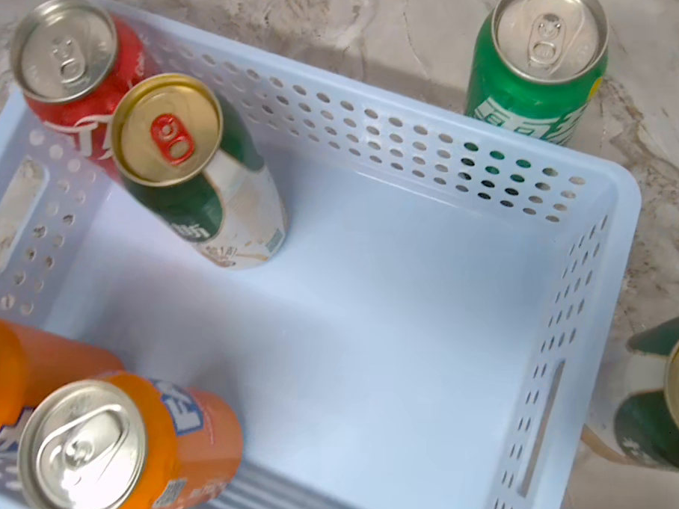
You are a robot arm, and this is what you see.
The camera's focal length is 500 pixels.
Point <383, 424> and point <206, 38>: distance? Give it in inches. roughly 9.2 inches
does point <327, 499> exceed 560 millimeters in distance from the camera No.
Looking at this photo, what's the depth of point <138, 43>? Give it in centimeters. It's 28.6 centimeters away.
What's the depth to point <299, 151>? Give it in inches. Roughly 14.5 inches from the viewpoint.
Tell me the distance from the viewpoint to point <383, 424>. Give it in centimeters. That's 30.5 centimeters.
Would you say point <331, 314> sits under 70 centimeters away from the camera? Yes.
